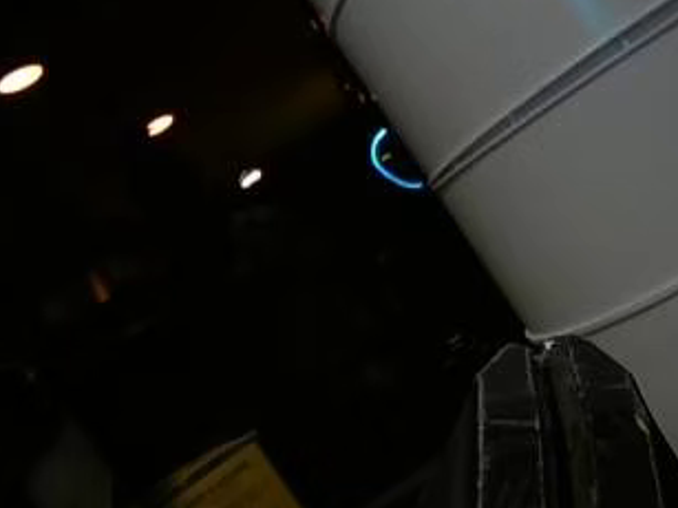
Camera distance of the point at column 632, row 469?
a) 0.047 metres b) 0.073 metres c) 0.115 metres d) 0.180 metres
b
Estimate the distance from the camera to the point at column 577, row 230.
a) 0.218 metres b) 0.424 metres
b
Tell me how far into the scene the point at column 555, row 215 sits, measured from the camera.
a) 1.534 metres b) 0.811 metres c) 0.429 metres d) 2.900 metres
c
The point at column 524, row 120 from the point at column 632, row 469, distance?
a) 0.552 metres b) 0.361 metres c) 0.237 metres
b
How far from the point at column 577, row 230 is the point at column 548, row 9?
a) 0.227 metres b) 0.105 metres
b
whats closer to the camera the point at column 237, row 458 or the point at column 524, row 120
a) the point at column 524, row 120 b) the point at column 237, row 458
a
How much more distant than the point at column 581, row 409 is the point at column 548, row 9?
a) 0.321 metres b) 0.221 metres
a
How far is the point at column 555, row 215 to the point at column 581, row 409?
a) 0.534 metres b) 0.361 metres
b
